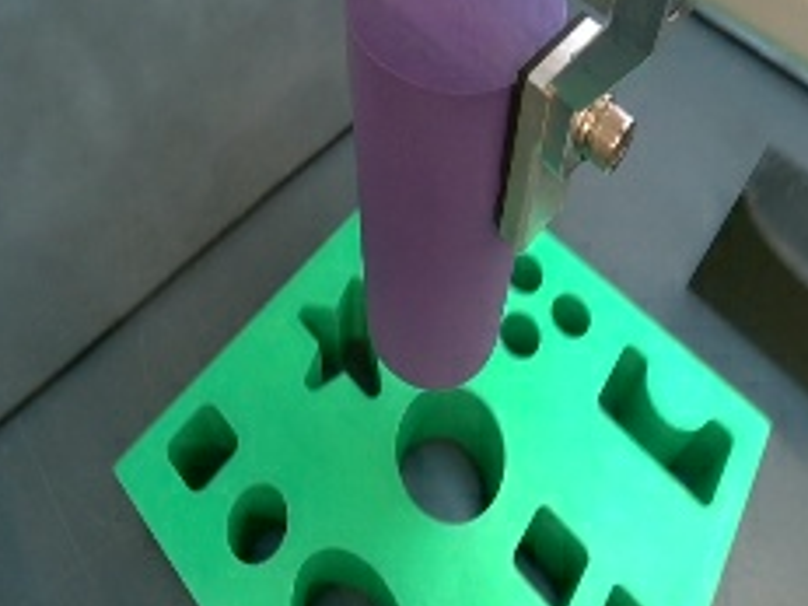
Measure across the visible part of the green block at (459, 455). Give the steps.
Real size ≈ 30.7 cm
Opposite edges: (127, 455), (760, 455)
Apparent size = 760 − 127 = 633 px
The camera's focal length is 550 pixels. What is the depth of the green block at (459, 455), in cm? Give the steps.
Depth = focal length × real size ÷ apparent size = 550 × 30.7 ÷ 633 = 26.7 cm
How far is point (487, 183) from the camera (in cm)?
12.7
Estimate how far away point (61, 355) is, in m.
0.316
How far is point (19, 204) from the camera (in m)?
0.302
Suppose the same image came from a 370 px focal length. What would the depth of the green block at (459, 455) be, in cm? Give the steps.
Depth = focal length × real size ÷ apparent size = 370 × 30.7 ÷ 633 = 17.9 cm
